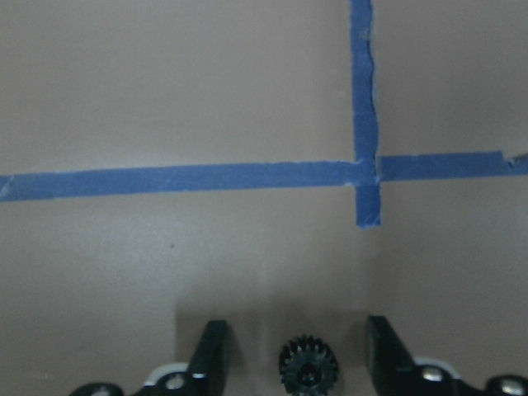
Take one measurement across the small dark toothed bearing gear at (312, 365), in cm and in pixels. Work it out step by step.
Actual size: about 2.2 cm
Endpoints: (279, 365), (337, 365)
Size in pixels = 337 - 279 = 58 px
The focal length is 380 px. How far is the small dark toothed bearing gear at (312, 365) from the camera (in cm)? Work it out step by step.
Distance = focal length * actual size / size in pixels = 380 * 2.2 / 58 = 14.4 cm
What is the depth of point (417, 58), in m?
0.150
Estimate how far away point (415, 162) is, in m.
0.151
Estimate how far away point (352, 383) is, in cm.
15.3
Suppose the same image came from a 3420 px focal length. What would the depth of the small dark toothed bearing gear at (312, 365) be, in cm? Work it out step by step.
Distance = focal length * actual size / size in pixels = 3420 * 2.2 / 58 = 129.7 cm
